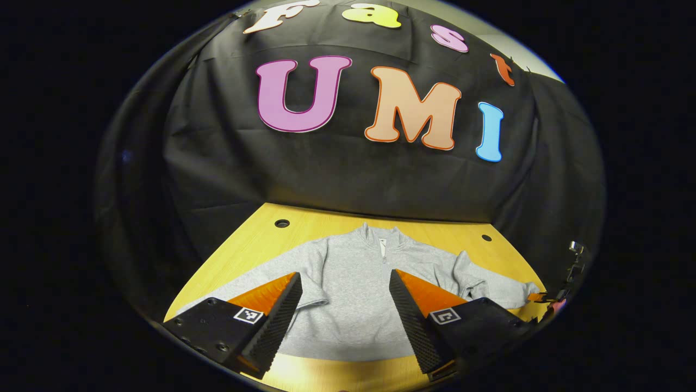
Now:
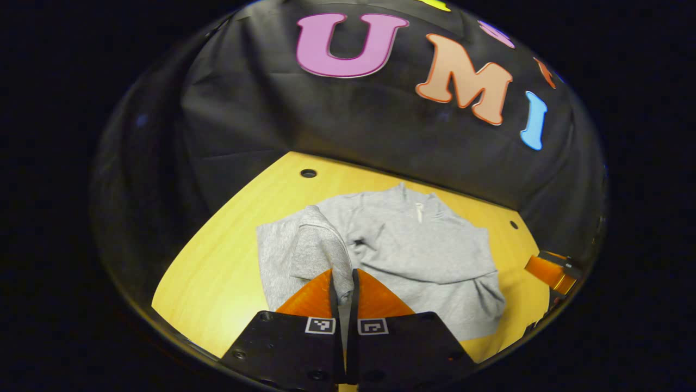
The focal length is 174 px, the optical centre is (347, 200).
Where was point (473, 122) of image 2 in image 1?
[425, 152]
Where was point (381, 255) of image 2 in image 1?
[346, 291]
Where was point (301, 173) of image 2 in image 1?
[276, 223]
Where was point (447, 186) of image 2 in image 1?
[412, 216]
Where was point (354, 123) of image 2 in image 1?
[315, 173]
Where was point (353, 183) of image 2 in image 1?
[321, 227]
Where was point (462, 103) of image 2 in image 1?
[410, 138]
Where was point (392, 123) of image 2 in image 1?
[349, 169]
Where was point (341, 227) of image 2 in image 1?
[310, 268]
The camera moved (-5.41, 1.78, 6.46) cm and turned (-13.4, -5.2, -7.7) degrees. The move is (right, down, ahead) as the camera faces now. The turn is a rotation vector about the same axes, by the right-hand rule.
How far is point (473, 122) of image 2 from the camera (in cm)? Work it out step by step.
Same point in image 1: (425, 152)
Lens distortion: too large to triangulate
Depth ≈ 37.3 cm
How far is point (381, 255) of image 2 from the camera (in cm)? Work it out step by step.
Same point in image 1: (346, 291)
Lens distortion: too large to triangulate
Depth ≈ 29.7 cm
